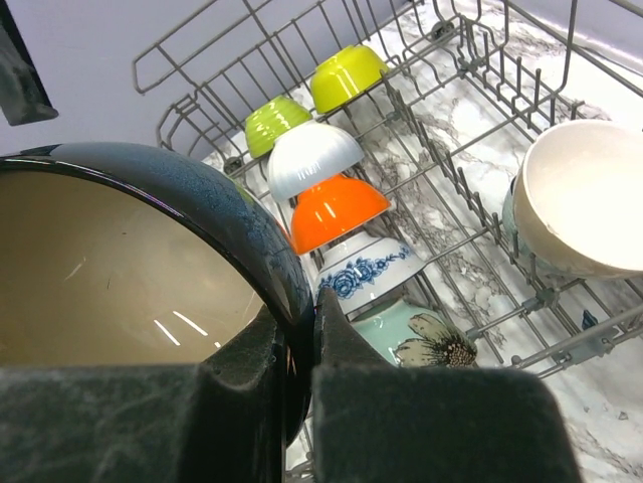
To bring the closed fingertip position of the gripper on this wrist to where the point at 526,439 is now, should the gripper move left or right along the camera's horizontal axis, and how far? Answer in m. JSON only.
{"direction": "right", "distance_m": 0.021}

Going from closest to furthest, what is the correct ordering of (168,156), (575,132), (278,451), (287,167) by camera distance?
(278,451), (168,156), (575,132), (287,167)

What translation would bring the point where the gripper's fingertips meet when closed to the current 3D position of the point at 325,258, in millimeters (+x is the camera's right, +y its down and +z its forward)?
(6, -6, 226)

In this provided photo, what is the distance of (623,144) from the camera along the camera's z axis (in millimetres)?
278

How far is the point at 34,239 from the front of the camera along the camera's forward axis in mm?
128

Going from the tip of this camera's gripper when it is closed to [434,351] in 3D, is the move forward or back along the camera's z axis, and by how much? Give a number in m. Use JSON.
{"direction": "forward", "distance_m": 0.137}

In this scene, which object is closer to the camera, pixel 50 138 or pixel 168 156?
pixel 168 156

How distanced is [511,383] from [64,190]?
134 millimetres

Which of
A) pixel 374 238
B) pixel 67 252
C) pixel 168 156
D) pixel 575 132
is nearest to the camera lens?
pixel 168 156

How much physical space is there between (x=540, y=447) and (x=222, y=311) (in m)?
0.137

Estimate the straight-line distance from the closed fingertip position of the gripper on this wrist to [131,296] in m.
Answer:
0.069

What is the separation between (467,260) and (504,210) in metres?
0.105

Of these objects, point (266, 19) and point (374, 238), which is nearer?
point (374, 238)

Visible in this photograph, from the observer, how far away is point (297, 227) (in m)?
0.411

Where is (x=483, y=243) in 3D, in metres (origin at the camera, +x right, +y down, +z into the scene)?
(0.179, -0.002, 0.442)

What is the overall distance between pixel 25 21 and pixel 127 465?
695mm

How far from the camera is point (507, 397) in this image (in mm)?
32

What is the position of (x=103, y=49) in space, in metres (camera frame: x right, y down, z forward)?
(-0.328, -0.289, 0.578)

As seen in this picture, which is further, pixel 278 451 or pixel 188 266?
pixel 188 266

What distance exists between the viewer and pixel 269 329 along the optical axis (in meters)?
0.100

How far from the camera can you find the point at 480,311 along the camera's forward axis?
1.344 feet

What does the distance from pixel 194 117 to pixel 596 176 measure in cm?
53.9

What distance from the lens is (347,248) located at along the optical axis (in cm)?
35.9

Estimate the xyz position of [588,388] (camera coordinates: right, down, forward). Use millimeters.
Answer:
(232, 127, 342)

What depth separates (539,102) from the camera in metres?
0.455

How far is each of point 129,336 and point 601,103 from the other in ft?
1.787

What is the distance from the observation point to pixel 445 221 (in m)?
0.472
